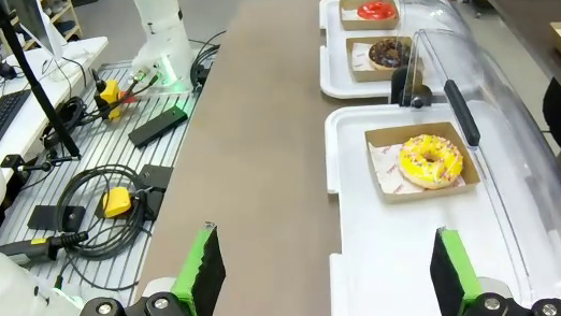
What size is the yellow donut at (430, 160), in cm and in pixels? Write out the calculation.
Actual size ≈ 9.1 cm
Opposite edges: (402, 147), (458, 175)
Size in the image = sqrt((458 - 402)^2 + (175 - 147)^2) = 63 px
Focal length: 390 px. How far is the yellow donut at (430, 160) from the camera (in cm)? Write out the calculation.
Distance = focal length * actual size / size in the image = 390 * 9.1 / 63 = 56.3 cm
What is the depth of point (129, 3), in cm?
360.8
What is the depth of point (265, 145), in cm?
64.1
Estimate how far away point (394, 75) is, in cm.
65.6
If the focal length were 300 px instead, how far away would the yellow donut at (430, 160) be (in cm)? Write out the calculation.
Distance = focal length * actual size / size in the image = 300 * 9.1 / 63 = 43.3 cm
